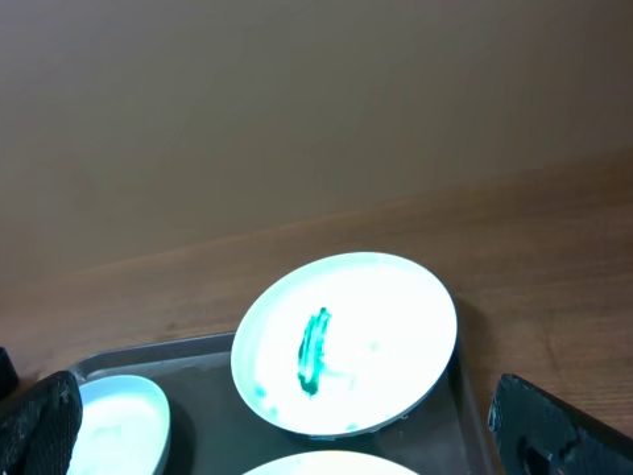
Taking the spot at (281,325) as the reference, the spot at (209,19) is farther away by 131 mm.
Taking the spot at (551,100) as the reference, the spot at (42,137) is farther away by 92 mm.
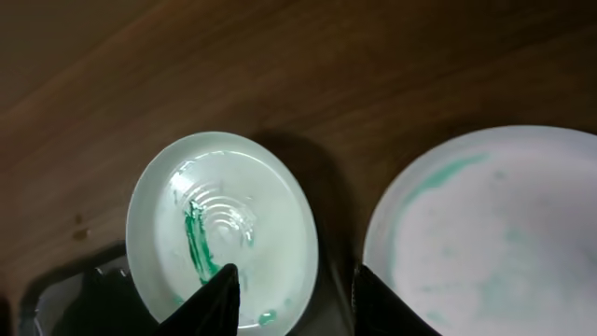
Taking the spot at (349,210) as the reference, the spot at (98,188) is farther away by 116 mm.
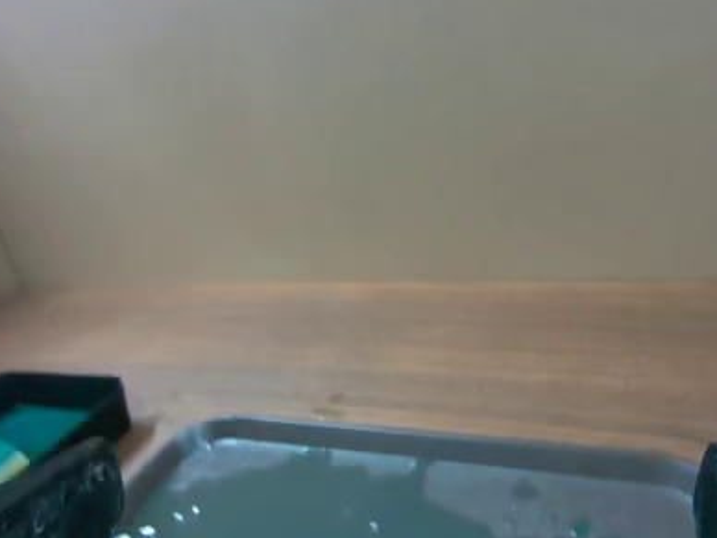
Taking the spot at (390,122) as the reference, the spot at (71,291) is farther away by 334 mm.
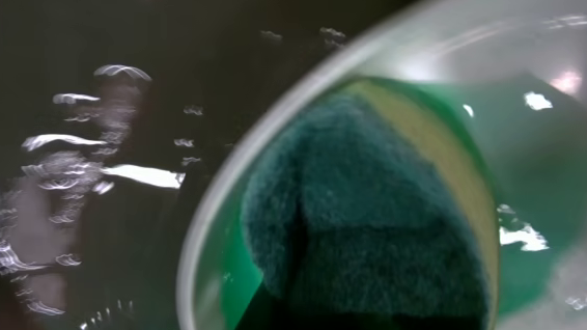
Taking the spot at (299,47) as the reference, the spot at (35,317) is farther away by 54 mm.
